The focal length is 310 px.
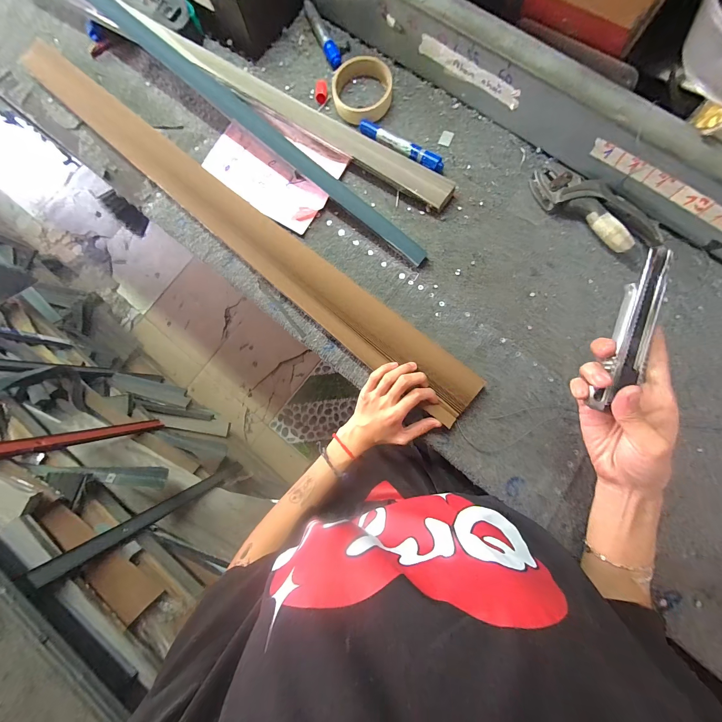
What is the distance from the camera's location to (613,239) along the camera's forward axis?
0.39 metres

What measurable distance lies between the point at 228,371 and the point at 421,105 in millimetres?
1262

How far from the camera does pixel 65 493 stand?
539 millimetres

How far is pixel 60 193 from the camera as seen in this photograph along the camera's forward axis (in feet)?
5.26

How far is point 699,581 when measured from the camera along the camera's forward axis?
359 millimetres

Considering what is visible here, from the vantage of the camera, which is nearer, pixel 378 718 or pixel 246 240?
pixel 378 718

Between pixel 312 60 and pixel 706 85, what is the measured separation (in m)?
0.49

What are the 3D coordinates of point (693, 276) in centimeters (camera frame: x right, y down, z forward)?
(42.5, -10.8, 39.0)

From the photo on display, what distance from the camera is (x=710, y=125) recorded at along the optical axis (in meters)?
0.32

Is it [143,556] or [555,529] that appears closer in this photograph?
[555,529]

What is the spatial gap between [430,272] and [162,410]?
113.8cm

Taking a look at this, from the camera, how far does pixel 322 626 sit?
18.4 centimetres

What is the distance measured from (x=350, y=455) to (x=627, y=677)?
291 mm

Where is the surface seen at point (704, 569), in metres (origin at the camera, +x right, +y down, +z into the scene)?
(0.407, 0.247, 0.361)

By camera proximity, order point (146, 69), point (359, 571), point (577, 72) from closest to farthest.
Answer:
point (359, 571)
point (577, 72)
point (146, 69)

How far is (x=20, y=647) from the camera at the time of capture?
12.08 inches

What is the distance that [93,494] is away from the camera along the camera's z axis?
0.56 m

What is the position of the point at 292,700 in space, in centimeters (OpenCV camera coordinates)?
(-3.5, 17.7, 15.9)

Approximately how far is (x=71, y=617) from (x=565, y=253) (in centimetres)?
81.9

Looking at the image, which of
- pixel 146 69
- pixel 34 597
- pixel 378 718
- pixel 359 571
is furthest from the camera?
pixel 146 69

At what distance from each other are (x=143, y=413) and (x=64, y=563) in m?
0.58

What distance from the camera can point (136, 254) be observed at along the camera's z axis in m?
1.52
